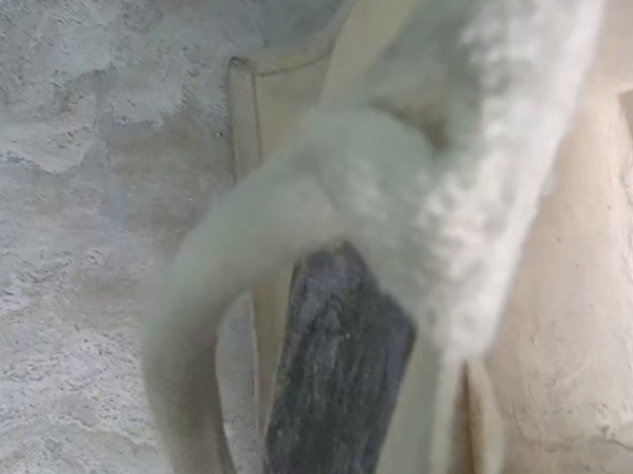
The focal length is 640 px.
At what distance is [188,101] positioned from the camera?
317mm

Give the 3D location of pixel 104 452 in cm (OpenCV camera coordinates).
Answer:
(-8.9, 8.5, 28.7)

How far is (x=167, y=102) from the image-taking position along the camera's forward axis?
31.4cm

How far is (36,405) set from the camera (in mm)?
281

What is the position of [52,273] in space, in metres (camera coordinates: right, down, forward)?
(-0.114, 0.014, 0.289)

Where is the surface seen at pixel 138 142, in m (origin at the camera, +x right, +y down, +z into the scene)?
(-0.083, -0.042, 0.307)

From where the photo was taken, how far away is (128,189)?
0.303m

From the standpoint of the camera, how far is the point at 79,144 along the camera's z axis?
299 millimetres

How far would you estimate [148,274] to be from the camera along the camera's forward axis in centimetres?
30.1

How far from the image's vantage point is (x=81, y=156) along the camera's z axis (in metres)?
0.299

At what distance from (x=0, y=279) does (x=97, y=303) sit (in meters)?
0.040

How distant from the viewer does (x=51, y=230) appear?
291 millimetres

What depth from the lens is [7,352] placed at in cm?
28.0
